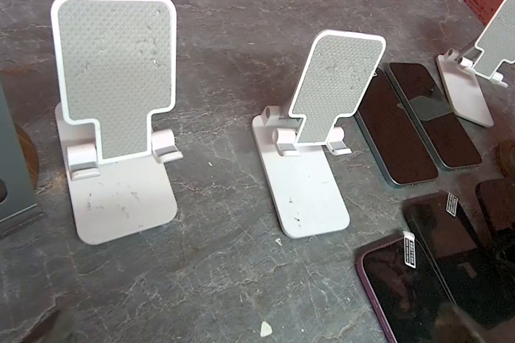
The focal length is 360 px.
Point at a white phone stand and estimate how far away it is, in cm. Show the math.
Pixel: (342, 61)
Endpoints: (287, 235), (329, 30)
Apparent span = sqrt((329 - 287)^2 + (235 - 30)^2) = 209 px
Real span: about 14.9 cm
Depth = focal length * real span / apparent span = 360 * 14.9 / 209 = 25.7 cm
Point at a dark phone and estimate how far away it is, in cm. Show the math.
Pixel: (428, 107)
Endpoints: (401, 63), (464, 167)
Apparent span = sqrt((464 - 401)^2 + (167 - 63)^2) = 122 px
Real span: about 14.4 cm
Depth = focal length * real span / apparent span = 360 * 14.4 / 122 = 42.5 cm
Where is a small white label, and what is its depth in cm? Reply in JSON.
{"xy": [407, 235], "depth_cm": 32.1}
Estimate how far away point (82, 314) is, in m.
0.213
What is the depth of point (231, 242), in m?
0.270
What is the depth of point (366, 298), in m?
0.284
